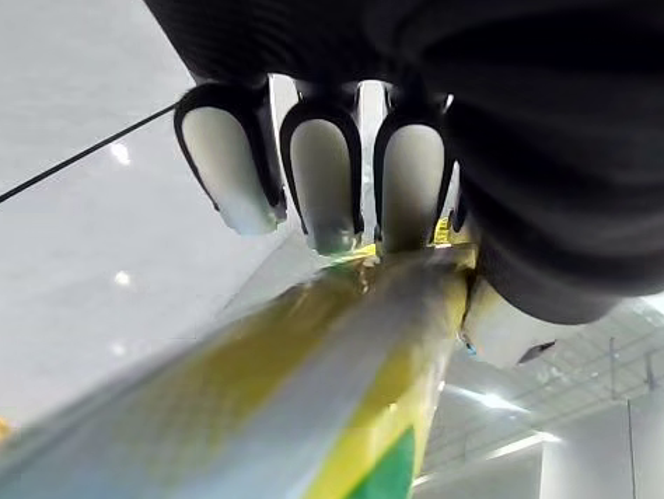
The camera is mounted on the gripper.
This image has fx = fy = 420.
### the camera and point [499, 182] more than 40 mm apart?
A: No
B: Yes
B: Yes

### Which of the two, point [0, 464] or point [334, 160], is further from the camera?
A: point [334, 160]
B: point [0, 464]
A: point [334, 160]

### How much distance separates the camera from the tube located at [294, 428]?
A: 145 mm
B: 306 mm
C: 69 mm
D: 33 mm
C: 69 mm

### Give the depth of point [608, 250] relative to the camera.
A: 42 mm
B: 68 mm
B: 68 mm

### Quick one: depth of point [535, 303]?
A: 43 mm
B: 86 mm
B: 86 mm

